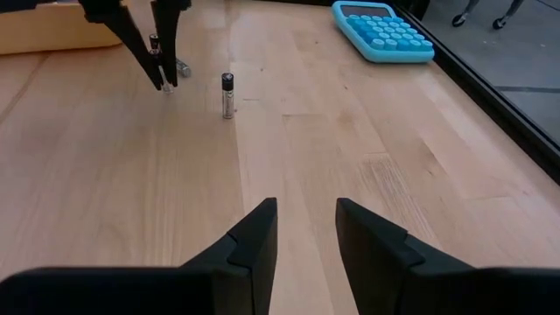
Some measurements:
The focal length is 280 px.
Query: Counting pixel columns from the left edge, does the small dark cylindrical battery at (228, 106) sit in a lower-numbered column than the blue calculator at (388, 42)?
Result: yes
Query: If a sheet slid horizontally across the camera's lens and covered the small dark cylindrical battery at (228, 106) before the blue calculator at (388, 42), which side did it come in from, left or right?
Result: left
